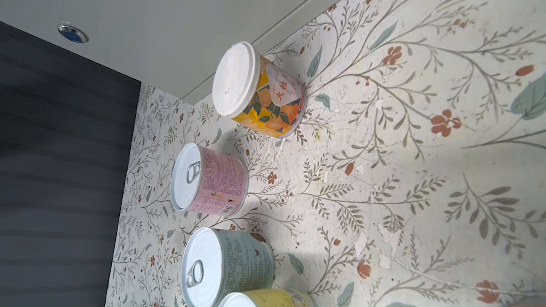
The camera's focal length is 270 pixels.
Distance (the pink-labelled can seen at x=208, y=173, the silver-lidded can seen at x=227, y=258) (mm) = 99
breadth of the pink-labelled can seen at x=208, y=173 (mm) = 96
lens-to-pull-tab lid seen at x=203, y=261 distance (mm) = 265
